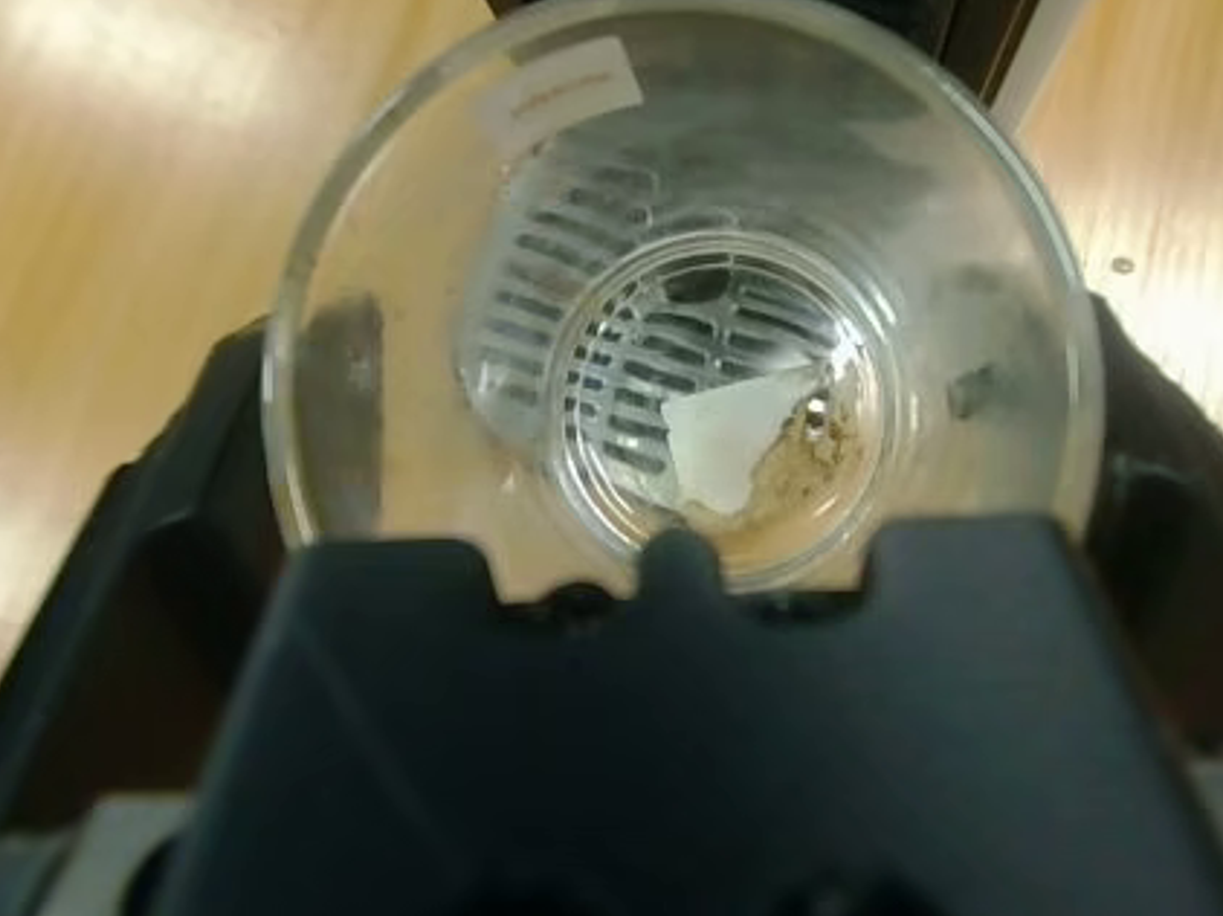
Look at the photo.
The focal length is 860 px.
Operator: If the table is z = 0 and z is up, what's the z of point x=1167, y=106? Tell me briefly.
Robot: Its height is 0.0 cm.
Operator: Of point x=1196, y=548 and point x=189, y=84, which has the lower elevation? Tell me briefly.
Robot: It's point x=189, y=84.
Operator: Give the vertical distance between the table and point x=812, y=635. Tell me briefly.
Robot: Its height is 13.2 cm.
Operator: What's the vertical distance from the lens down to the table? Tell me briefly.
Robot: The camera is at 18.7 cm.
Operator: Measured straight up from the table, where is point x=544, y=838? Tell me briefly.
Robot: It's 14.0 cm up.
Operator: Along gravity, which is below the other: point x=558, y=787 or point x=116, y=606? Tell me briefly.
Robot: Point x=116, y=606 is lower.
